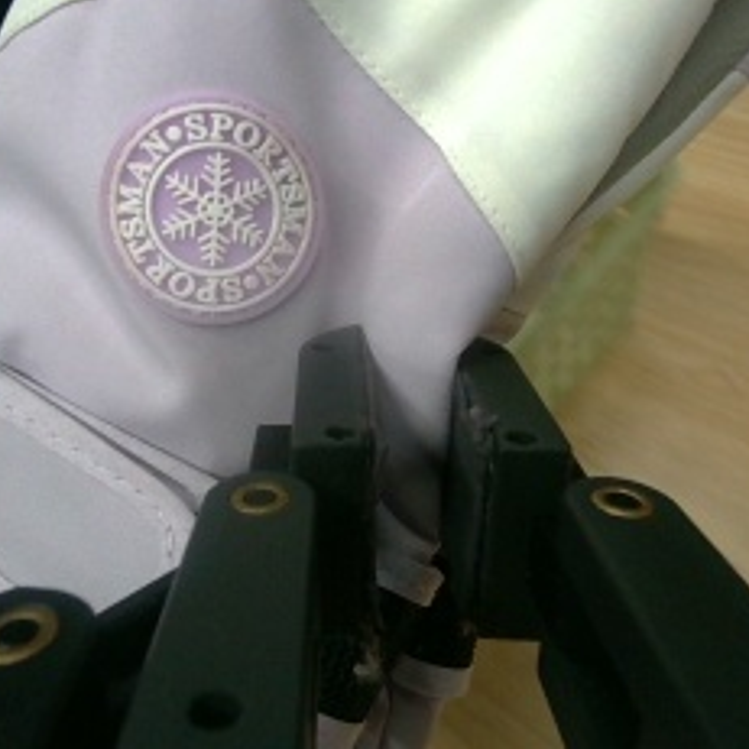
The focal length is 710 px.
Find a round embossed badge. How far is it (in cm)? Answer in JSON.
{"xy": [209, 196], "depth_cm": 9.0}
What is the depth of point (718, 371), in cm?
29.0
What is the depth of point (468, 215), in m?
0.089
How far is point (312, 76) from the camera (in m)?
0.092
